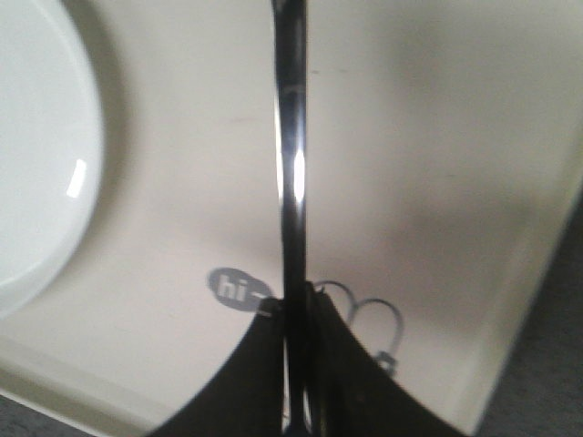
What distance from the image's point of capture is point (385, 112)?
0.632ft

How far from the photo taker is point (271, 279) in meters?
0.203

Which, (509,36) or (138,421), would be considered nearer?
(509,36)

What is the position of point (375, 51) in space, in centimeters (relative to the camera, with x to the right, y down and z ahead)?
(3.7, -6.6, 19.1)

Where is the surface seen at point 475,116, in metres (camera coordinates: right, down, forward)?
(0.079, -0.038, 0.191)

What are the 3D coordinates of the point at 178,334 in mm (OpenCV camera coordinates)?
(-51, 59, 209)

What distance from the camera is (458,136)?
192 millimetres

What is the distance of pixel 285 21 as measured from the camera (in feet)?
0.254

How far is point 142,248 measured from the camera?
206 mm

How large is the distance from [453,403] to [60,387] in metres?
0.183

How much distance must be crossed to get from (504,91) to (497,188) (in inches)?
1.60

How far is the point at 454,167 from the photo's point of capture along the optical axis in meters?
0.193

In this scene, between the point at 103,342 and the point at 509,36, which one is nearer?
the point at 509,36

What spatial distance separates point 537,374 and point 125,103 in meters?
0.220

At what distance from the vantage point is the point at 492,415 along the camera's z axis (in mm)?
206

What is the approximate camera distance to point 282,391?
92 millimetres

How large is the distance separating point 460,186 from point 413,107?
0.039m

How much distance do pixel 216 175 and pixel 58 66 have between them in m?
0.082

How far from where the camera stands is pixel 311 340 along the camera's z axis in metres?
0.096

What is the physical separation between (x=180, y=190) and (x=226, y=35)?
70 mm
